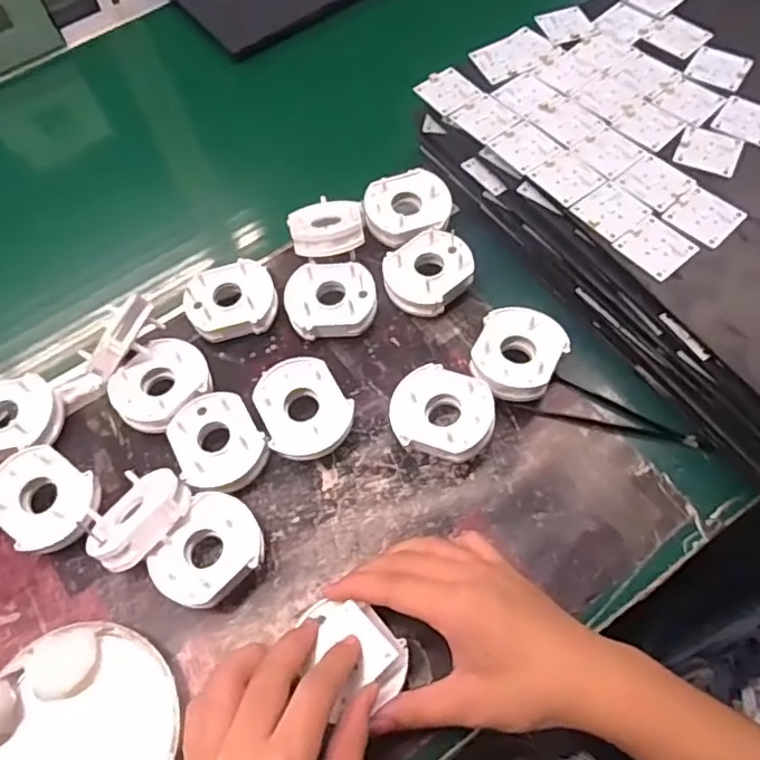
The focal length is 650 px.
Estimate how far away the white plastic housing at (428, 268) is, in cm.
51.4
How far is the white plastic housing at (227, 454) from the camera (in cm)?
46.3
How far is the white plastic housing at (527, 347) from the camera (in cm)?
47.3
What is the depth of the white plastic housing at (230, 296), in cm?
51.3
